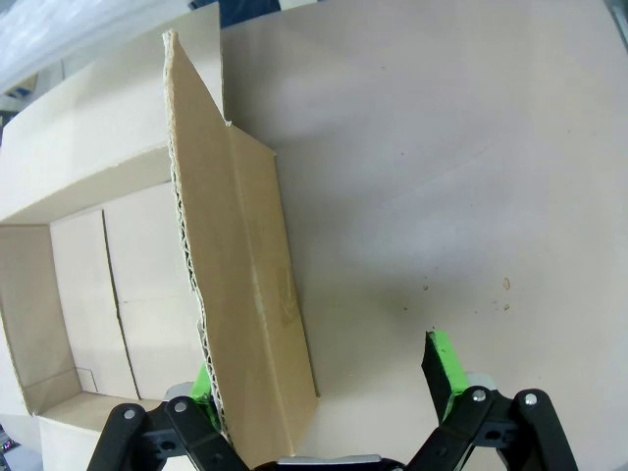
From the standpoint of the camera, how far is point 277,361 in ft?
0.74

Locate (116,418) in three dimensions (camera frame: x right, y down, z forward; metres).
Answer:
(-0.060, 0.053, 0.086)

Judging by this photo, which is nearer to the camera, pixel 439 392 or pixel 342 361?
pixel 439 392

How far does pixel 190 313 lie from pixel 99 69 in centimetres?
26.7

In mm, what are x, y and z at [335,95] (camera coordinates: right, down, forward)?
(19, -139, 313)

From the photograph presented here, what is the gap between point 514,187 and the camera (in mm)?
283

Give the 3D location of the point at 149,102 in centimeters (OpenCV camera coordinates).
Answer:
(-13.3, -11.4, 24.9)

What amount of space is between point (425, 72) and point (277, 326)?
259 mm

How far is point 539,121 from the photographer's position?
0.27 metres

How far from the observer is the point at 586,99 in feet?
0.85

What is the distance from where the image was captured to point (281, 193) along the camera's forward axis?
1.076ft

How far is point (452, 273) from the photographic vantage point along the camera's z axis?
0.30 metres

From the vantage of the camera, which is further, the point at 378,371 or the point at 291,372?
the point at 378,371

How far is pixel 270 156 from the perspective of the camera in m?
0.30

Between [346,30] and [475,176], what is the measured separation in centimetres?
18.8

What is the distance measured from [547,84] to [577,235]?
0.15 metres

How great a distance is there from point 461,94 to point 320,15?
0.536 feet

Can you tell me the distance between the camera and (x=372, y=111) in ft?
1.01

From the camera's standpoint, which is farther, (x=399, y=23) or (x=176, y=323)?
(x=176, y=323)

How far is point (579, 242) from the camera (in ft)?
0.89

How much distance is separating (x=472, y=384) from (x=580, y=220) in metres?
0.27
